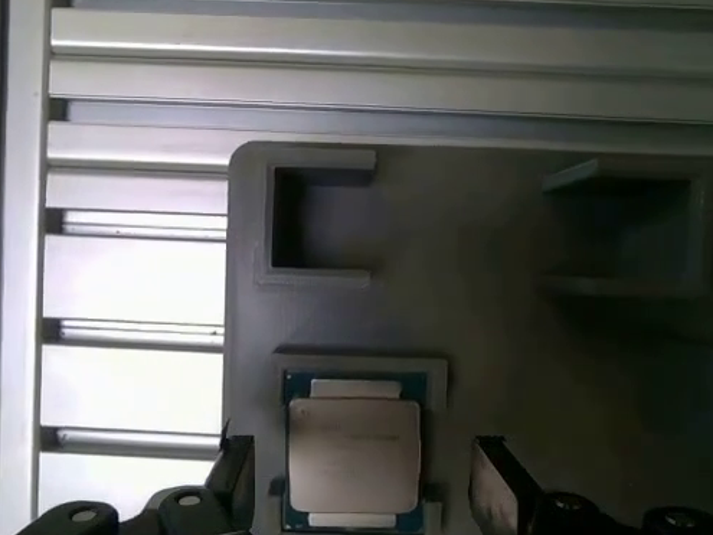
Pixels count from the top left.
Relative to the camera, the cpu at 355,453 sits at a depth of 18.2 cm.
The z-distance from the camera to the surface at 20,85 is 19.5 cm.
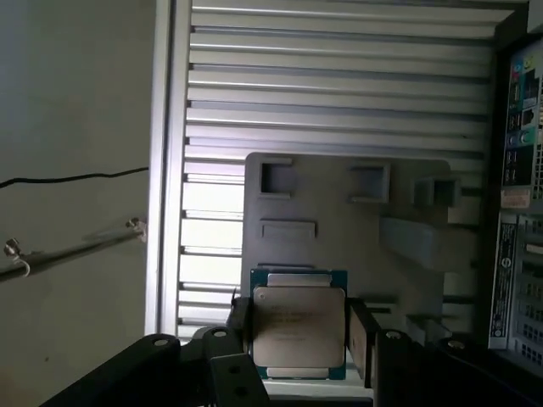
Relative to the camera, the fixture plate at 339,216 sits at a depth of 35.6 cm.
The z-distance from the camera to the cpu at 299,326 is 15.6 cm.
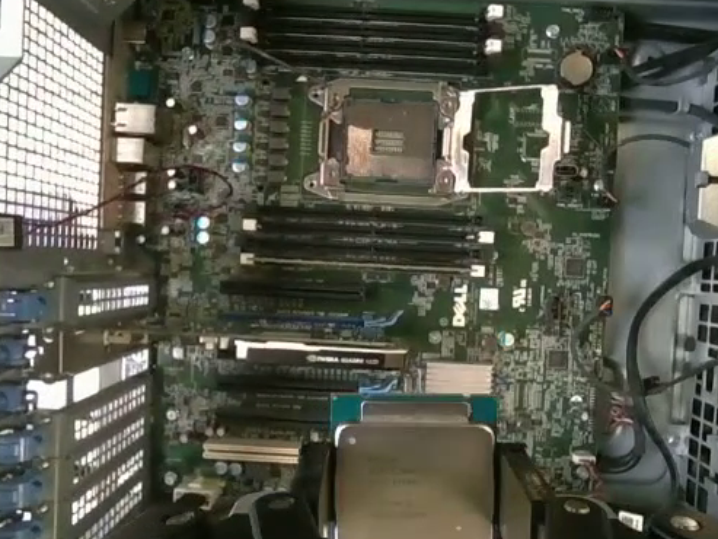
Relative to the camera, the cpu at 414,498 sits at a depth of 15.2 cm.
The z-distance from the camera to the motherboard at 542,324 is 36.2 cm.
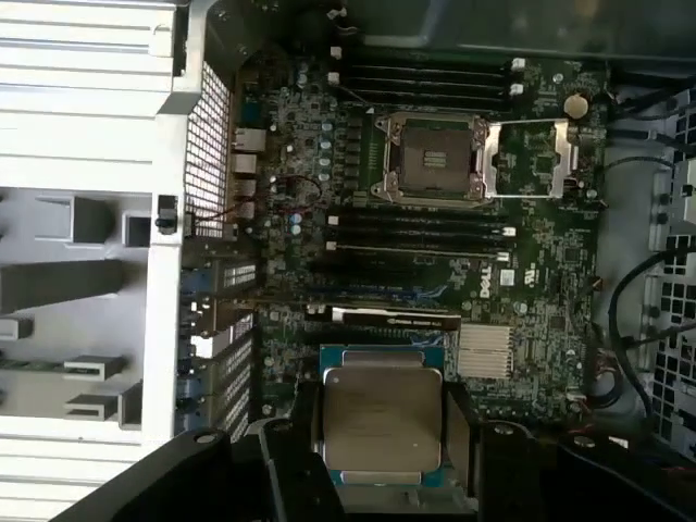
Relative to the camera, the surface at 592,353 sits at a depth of 36.1 cm.
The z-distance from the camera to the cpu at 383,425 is 15.5 cm.
